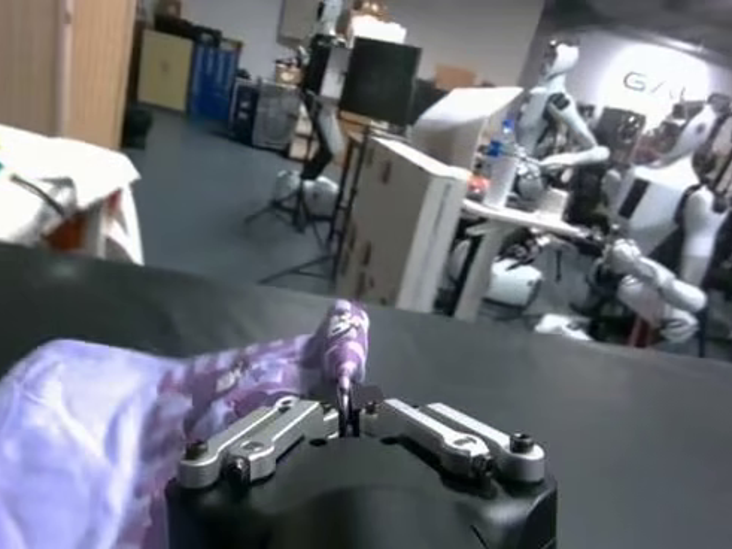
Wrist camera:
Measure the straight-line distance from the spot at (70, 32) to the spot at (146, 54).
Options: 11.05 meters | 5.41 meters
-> 5.41 meters
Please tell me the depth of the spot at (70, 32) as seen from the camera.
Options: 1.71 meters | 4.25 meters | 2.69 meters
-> 1.71 meters
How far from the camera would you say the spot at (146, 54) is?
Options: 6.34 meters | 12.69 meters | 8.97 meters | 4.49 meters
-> 6.34 meters
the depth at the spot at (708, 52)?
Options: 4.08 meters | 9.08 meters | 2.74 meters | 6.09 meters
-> 6.09 meters
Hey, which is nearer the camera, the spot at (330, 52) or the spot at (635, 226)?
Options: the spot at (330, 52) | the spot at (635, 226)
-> the spot at (635, 226)
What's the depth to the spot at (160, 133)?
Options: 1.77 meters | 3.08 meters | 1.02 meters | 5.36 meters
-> 5.36 meters
